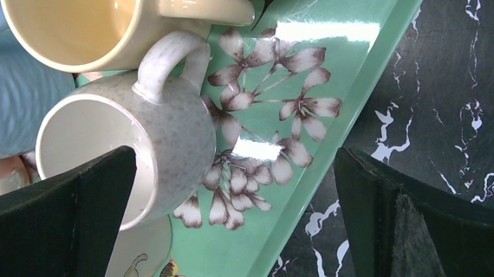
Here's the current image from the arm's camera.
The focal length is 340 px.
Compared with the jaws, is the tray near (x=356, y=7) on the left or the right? Right, as far as I can tell.
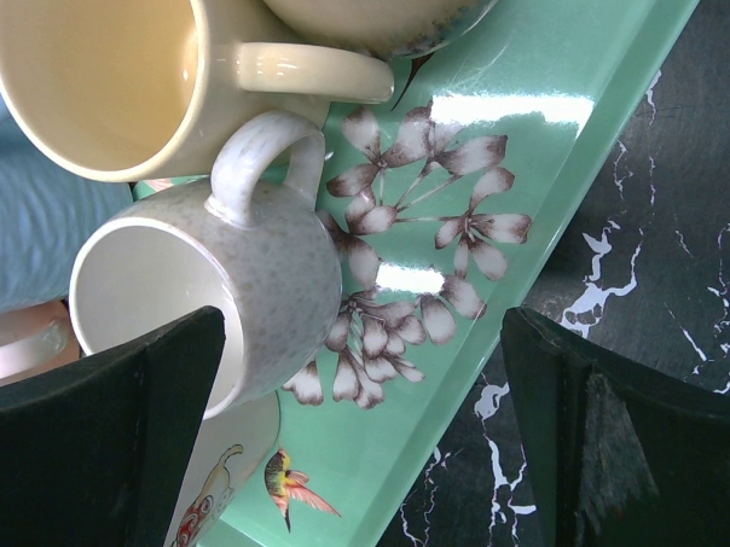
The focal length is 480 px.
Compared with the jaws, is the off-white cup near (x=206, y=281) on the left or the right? Left, as far as I can tell.
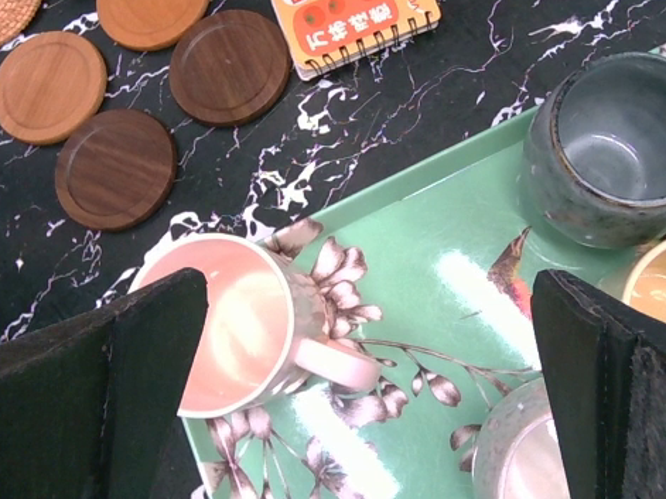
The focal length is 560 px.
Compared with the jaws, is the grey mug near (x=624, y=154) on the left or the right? Right, as far as I can tell.
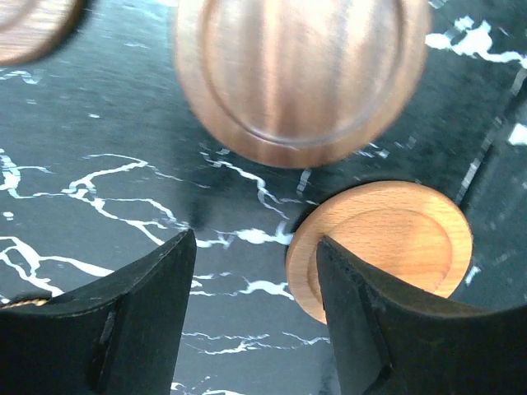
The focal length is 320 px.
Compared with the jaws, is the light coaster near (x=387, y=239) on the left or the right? Right, as far as I can tell.
